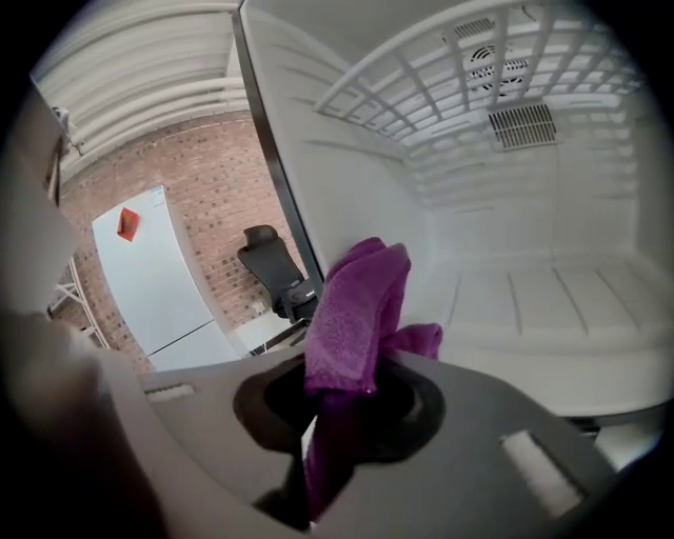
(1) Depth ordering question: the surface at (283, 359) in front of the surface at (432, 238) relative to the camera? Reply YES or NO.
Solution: YES
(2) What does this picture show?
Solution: A wrist or gripper camera view of a purple cloth being held at the open white interior of what looks like a fridge, with a room visible to the left.
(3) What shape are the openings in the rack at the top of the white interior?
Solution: Roughly rectangular, in a grid
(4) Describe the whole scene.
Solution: A gripper holds a purple cloth in front of the open, empty-looking white interior of what appears to be a fridge, with a wire-like rack near the top and vents at the back. To the left, outside it, there is a white fridge-like appliance with an orange-red item on it and a black office chair. A reddish brick surface and white pipes are visible behind them.
